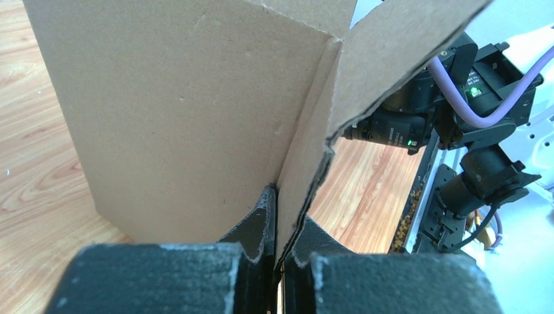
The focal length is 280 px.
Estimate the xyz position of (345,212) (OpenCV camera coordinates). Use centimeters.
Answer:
(10.2, 8.4, 42.0)

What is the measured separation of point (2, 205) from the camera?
11.12 inches

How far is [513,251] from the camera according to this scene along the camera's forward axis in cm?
49.5

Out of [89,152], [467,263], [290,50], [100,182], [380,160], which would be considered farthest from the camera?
[380,160]

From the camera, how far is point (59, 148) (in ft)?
1.102

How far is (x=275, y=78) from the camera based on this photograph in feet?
0.379

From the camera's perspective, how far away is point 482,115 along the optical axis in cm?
23.9

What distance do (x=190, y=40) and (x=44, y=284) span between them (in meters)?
0.273

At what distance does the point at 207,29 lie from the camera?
120 mm

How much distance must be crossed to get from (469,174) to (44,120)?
60.3 centimetres

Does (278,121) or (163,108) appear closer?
(278,121)

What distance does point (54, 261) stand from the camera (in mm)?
269

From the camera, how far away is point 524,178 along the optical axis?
38.3cm

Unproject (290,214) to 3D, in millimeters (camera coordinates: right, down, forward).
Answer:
(4, 18, 89)

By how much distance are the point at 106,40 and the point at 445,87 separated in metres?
0.226

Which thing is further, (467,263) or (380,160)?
(380,160)

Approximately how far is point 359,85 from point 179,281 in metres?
0.069

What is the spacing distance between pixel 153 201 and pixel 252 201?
0.109 meters

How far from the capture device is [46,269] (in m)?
0.262

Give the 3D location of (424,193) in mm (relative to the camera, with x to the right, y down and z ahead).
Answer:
(268, 67, 507)

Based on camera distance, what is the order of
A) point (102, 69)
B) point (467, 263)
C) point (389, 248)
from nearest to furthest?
point (467, 263) < point (102, 69) < point (389, 248)

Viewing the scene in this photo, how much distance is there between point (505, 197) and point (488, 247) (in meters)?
0.129
